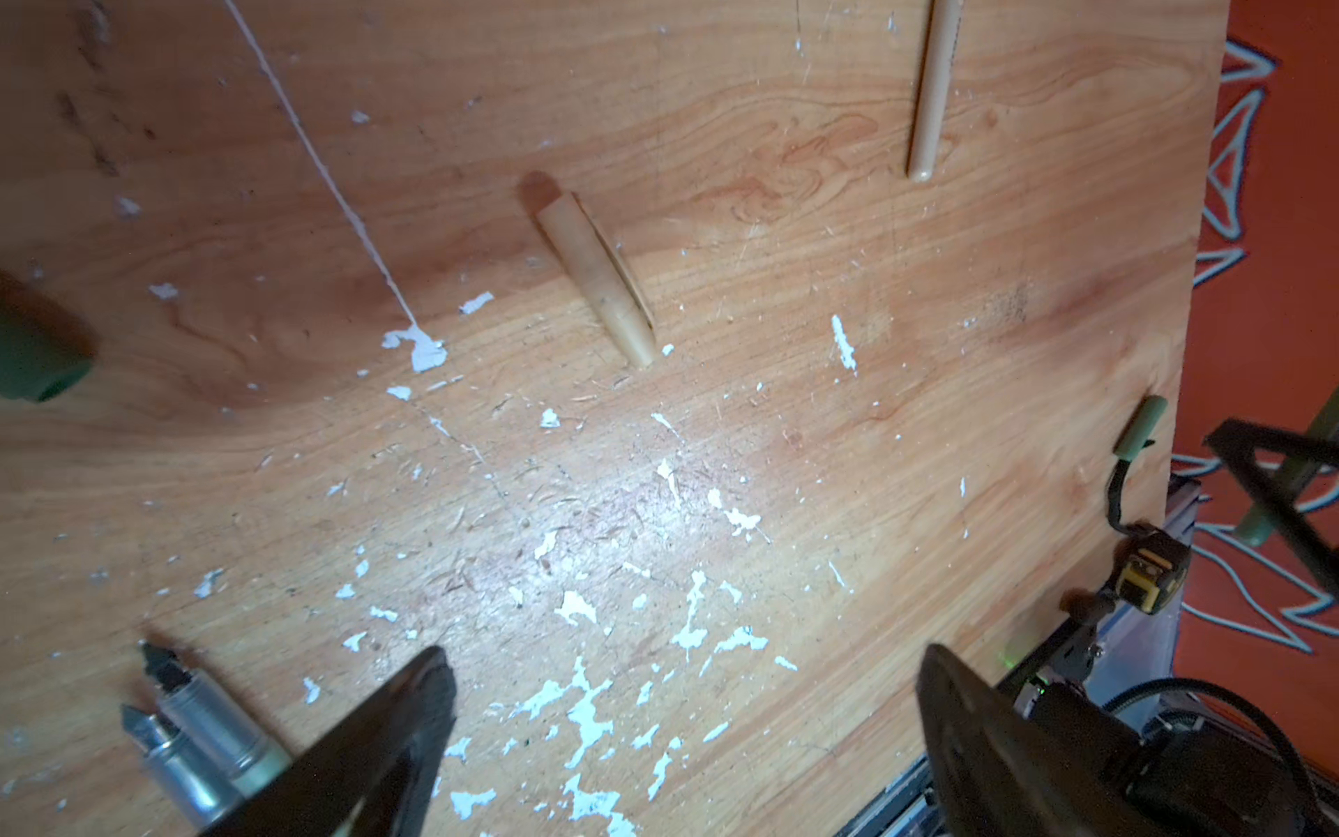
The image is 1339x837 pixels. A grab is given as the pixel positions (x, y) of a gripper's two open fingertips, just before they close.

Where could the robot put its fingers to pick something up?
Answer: [[558, 322], [647, 247]]

